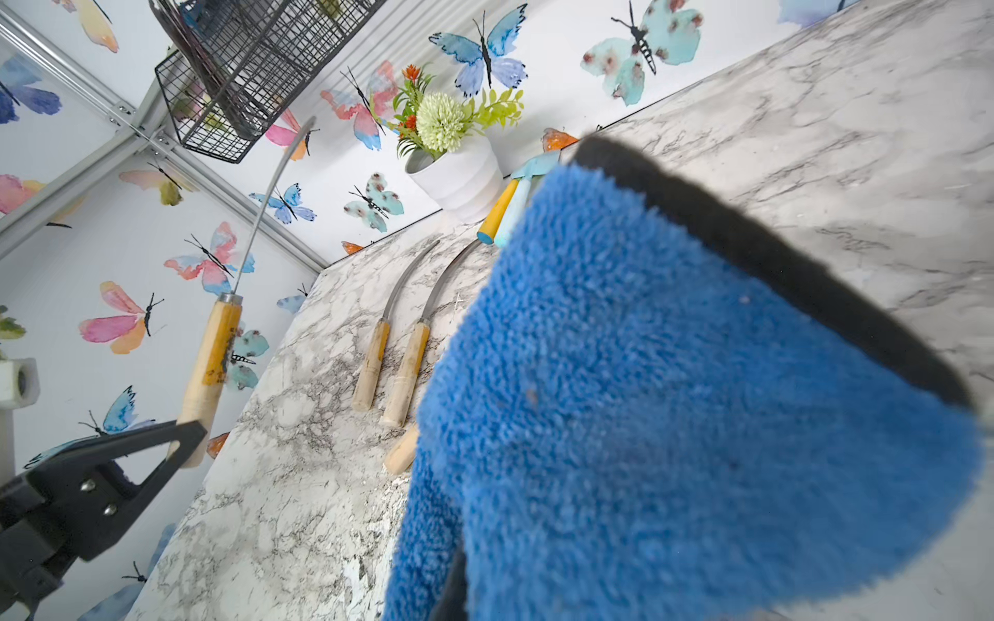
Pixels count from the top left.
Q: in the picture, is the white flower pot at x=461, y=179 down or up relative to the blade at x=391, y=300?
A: up
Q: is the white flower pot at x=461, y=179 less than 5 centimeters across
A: no
